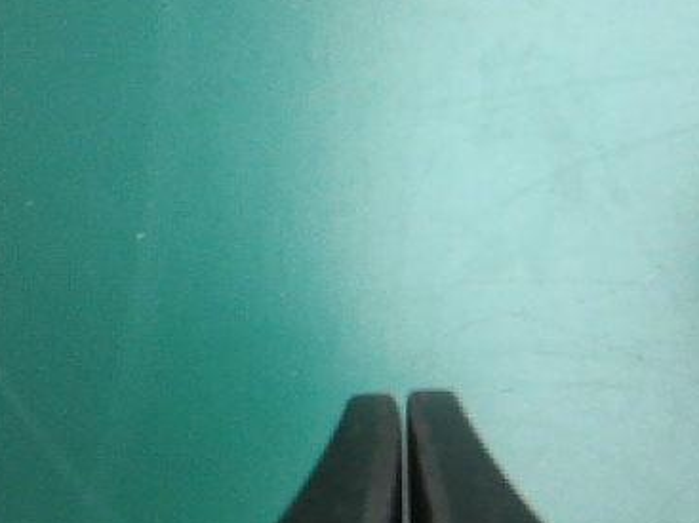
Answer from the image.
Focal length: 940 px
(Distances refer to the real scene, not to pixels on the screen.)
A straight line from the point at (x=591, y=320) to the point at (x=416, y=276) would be 5.0 cm long.
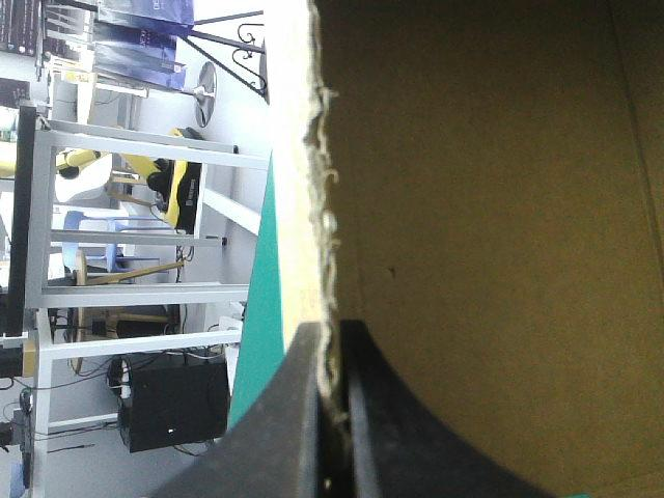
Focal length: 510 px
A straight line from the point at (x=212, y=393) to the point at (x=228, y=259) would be 93.7 cm long.
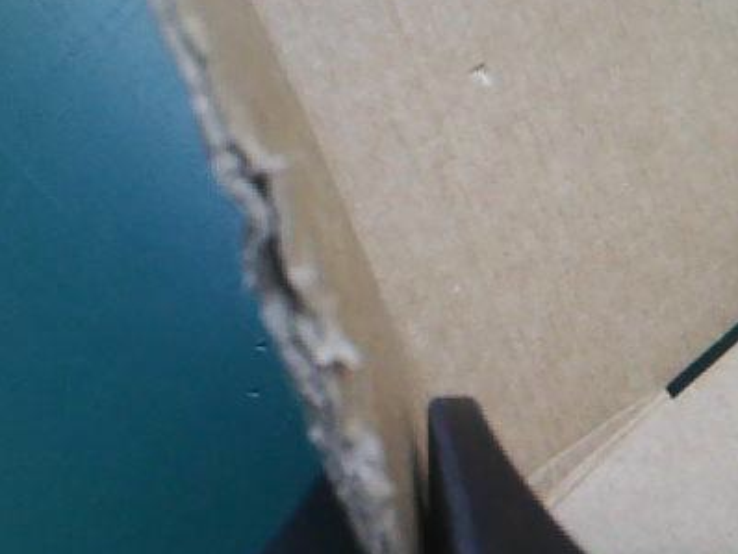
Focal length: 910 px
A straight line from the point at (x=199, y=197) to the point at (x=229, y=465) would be 8.1 cm long.
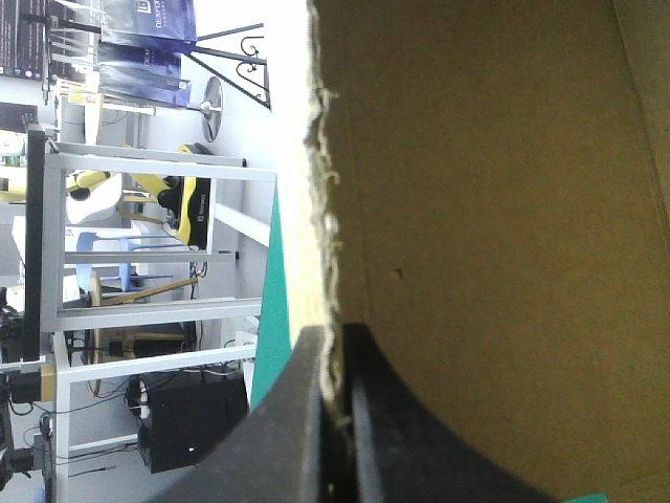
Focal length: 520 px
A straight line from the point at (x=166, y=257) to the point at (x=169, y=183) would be 58.3 cm long.
